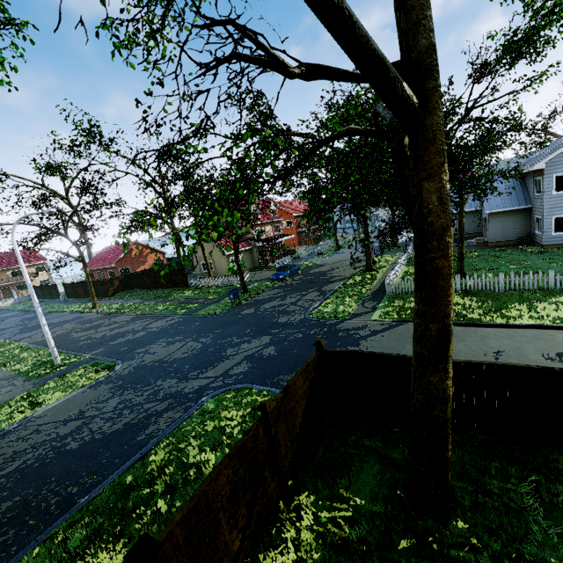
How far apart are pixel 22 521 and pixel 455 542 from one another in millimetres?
9513

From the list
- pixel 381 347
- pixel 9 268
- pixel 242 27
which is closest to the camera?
pixel 242 27

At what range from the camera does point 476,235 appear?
3369cm

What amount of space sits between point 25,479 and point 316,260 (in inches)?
1325

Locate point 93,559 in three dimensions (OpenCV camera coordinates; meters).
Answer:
(-3.64, 5.37, 5.45)

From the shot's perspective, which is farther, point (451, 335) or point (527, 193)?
point (527, 193)

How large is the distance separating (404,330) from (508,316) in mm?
4561

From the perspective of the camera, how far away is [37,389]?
546 inches

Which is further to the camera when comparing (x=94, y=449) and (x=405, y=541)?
(x=94, y=449)

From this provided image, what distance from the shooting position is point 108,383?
13250 mm

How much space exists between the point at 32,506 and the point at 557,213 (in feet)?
105

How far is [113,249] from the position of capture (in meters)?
51.8

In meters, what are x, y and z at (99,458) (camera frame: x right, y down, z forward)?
(-5.44, 5.31, 8.44)

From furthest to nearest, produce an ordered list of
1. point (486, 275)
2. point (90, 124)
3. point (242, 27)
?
point (90, 124) > point (486, 275) > point (242, 27)

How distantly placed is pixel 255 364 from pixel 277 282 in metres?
16.3

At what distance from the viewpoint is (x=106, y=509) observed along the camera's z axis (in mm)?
6605

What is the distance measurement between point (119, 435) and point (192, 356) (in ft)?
17.6

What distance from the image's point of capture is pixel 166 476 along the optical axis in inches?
283

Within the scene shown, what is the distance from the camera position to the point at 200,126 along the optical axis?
4.65 metres

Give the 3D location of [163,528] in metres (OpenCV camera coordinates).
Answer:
(-2.49, 5.20, 5.93)

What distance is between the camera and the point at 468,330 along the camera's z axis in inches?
479

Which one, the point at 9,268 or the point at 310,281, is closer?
the point at 310,281

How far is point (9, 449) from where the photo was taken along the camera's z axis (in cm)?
966
